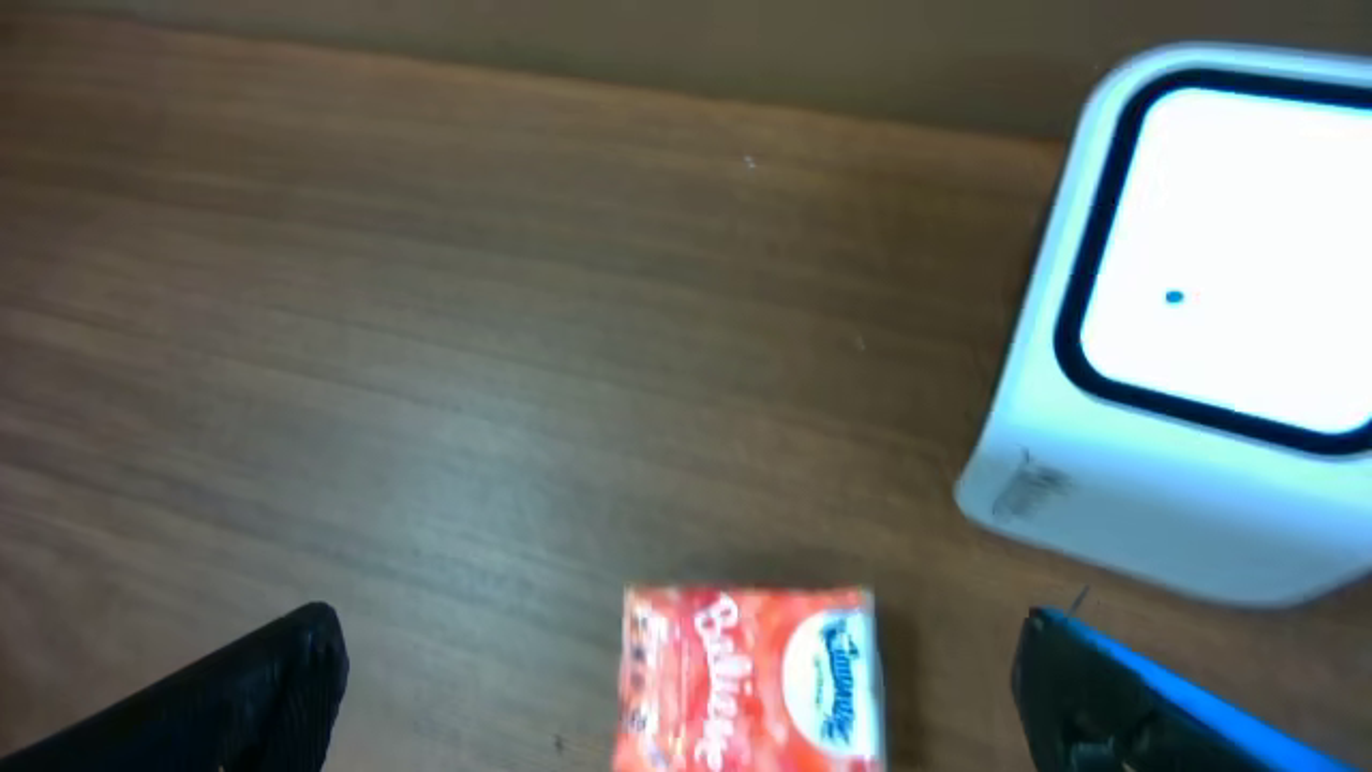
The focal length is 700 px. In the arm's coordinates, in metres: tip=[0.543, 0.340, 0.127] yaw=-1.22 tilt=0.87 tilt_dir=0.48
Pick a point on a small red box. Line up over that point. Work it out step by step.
Small red box: pixel (751, 685)
Where the gripper would land: (736, 672)
Error right in the image ≈ 0.004 m
Error up in the image ≈ -0.003 m
Image right, in the arm's axes = (cos(yaw), sin(yaw)) = (cos(-1.22), sin(-1.22)) = (0.344, -0.939)
Image up, in the arm's axes = (-sin(yaw), cos(yaw)) = (0.939, 0.344)
Move = error right × image right + error up × image up = 0.004 × (0.344, -0.939) + (-0.003) × (0.939, 0.344) = (-0.001, -0.005) m
Goal = tip + move = (0.543, 0.340) + (-0.001, -0.005) = (0.542, 0.335) m
Length of the move = √((-0.001)² + (-0.005)²) = 0.005 m
Already lined up (within 0.02 m)? 0.005 < 0.02, so yes
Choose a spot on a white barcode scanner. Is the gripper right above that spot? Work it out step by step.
White barcode scanner: pixel (1201, 322)
Where the gripper would land: (736, 672)
Error right in the image ≈ 0.117 m
Error up in the image ≈ 0.075 m
Image right, in the arm's axes = (cos(yaw), sin(yaw)) = (cos(-1.22), sin(-1.22)) = (0.344, -0.939)
Image up, in the arm's axes = (-sin(yaw), cos(yaw)) = (0.939, 0.344)
Move = error right × image right + error up × image up = 0.117 × (0.344, -0.939) + 0.075 × (0.939, 0.344) = (0.111, -0.084) m
Goal = tip + move = (0.543, 0.340) + (0.111, -0.084) = (0.654, 0.256) m
Length of the move = √(0.111² + (-0.084)²) = 0.139 m
Lined up (within 0.02 m)? 0.139 ≥ 0.02, so no
